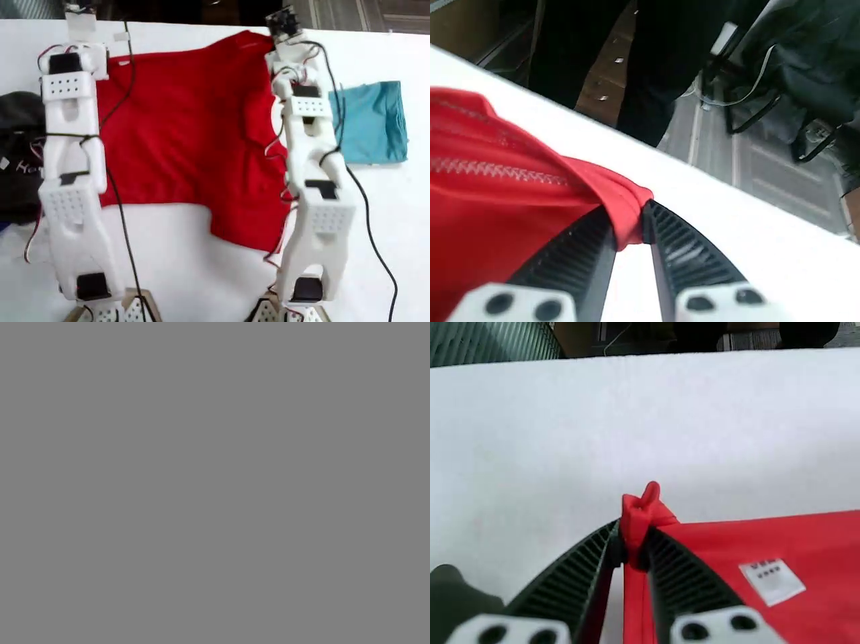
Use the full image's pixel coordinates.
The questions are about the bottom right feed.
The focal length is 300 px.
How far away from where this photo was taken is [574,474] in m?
0.26

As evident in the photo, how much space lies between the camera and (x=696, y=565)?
0.10 meters

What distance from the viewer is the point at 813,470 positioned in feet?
0.79

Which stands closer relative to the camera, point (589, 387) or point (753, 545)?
point (753, 545)

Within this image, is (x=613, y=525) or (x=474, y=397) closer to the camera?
(x=613, y=525)

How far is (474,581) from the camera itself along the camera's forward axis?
0.784 feet

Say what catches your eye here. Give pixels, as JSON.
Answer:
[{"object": "white label", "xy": [771, 580]}, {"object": "red shirt", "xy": [645, 509]}]

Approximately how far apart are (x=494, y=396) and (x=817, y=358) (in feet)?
1.01

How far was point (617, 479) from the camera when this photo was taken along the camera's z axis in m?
0.26

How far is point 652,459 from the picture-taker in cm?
25.9

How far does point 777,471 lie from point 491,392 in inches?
10.99

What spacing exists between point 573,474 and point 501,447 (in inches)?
3.05

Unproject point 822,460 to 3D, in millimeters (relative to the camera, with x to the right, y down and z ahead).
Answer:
(141, -19, 242)

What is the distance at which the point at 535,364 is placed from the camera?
12.30 inches

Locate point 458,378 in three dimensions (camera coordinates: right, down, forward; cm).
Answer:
(-19.5, -11.1, 31.9)

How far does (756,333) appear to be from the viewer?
122.7 cm

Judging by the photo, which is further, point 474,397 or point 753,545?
point 474,397

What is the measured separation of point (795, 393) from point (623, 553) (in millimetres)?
224
